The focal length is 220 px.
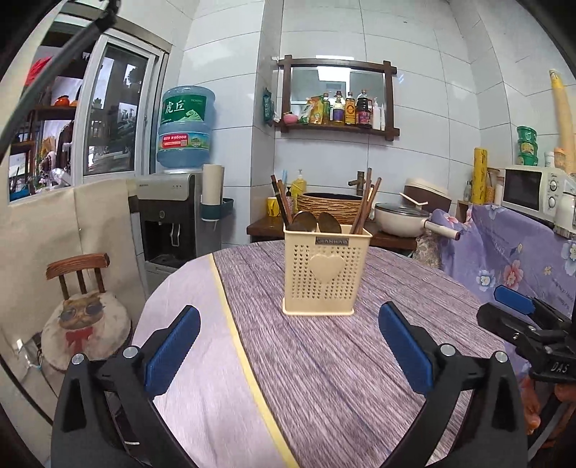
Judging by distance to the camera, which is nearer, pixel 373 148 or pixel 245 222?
pixel 245 222

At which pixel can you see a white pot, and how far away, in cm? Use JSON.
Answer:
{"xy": [403, 217], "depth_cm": 86.3}

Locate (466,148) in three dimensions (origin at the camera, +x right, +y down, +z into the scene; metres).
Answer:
(1.227, -0.644, 1.056)

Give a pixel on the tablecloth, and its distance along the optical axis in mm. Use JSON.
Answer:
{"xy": [324, 377], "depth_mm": 245}

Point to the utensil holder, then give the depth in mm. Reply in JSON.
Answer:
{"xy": [327, 268], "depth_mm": 352}

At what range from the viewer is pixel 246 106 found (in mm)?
909

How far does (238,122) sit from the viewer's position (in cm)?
93.9

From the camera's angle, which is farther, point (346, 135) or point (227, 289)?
point (346, 135)

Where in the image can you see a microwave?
[529,189]

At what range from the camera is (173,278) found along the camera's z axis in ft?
1.541

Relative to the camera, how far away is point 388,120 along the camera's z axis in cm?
110.9

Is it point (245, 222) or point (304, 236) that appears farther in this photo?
point (245, 222)

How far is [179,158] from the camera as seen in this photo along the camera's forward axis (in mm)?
823

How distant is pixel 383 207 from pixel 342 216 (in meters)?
0.202

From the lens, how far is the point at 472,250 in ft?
2.656

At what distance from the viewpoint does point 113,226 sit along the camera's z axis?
2.392 feet

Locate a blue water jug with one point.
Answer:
(185,127)

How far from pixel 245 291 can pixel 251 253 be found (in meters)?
0.224

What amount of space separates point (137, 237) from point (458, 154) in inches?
77.82

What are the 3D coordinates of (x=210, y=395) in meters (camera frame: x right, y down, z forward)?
(-0.093, 0.182, 0.203)

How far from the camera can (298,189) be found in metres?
1.304

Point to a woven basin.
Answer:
[332, 207]

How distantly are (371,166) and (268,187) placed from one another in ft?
2.147
